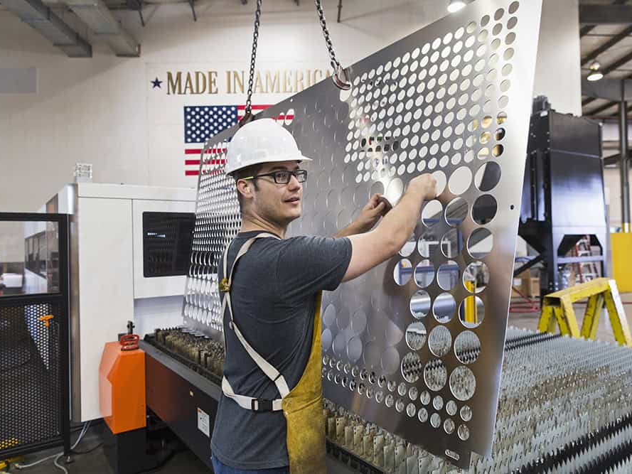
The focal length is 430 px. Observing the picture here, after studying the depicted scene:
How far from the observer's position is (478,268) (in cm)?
865

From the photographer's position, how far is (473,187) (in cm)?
107

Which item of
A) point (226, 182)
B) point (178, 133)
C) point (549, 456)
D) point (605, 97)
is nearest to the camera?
point (549, 456)

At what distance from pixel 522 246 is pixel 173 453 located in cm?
799

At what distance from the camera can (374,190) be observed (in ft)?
4.62

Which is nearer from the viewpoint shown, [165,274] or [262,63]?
[165,274]

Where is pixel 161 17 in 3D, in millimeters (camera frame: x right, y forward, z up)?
(-2509, 7147, 3581)

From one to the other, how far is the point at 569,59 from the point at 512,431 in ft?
28.0

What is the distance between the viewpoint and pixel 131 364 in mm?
2538

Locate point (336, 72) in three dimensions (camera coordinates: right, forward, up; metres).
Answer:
(0.08, 1.59, 0.61)

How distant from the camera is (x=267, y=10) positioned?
7061mm

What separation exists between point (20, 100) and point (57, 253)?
5451mm

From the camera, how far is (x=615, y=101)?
13.2 m

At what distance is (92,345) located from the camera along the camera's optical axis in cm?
293

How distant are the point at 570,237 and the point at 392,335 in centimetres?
281

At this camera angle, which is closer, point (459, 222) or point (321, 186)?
point (459, 222)

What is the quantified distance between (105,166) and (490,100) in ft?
22.9

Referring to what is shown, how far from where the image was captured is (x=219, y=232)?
2.52 meters

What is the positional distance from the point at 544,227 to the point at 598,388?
2.10 metres

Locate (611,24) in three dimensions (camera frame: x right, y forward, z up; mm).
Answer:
(5755, 8273, 4135)

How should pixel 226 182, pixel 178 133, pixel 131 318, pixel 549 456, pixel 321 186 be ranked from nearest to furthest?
1. pixel 549 456
2. pixel 321 186
3. pixel 226 182
4. pixel 131 318
5. pixel 178 133

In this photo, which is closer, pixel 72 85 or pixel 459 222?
pixel 459 222

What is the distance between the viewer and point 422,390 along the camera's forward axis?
1164 mm
